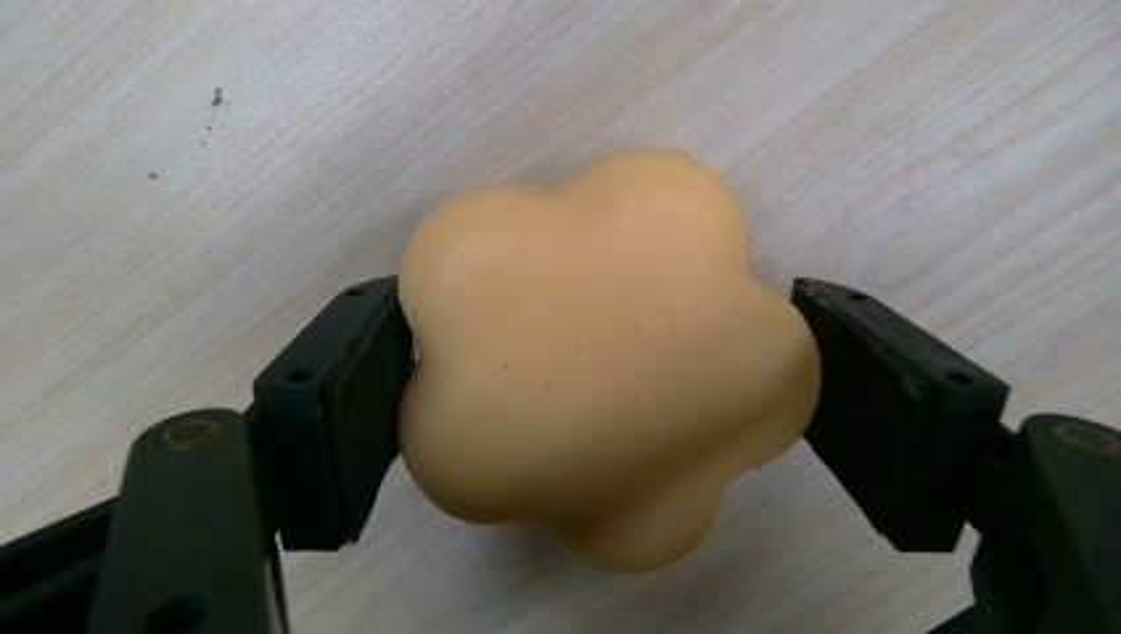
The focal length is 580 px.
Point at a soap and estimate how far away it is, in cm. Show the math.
Pixel: (617, 379)
Edge pixels: (400, 423), (801, 316)
Size in pixels = √((801 − 400)² + (423 − 316)²) = 415 px
Physical size ≈ 6.1 cm
Depth = focal length × physical size ÷ size in pixels = 580 × 6.1 ÷ 415 = 8.5 cm
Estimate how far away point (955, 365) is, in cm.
7.2
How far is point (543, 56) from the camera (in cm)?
10.5
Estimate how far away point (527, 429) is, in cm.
7.8
